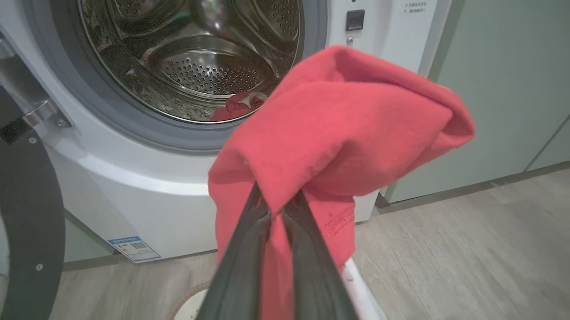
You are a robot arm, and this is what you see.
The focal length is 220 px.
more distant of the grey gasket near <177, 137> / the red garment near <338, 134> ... the grey gasket
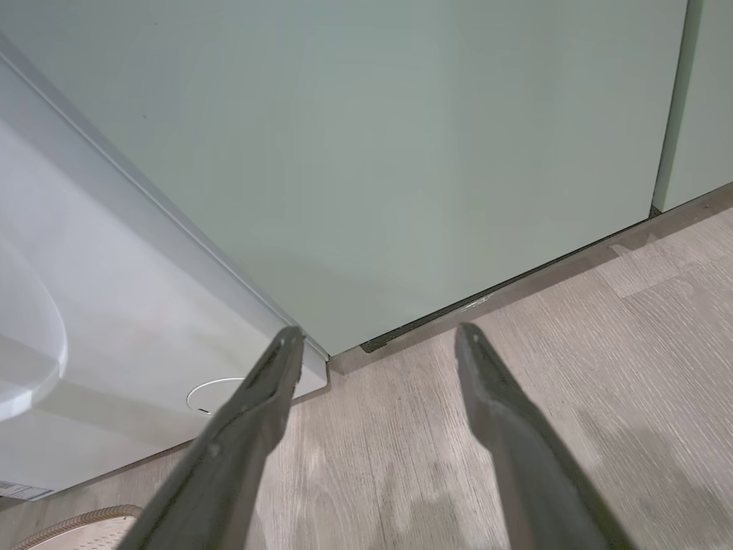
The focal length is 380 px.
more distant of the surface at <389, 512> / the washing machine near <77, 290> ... the surface at <389, 512>
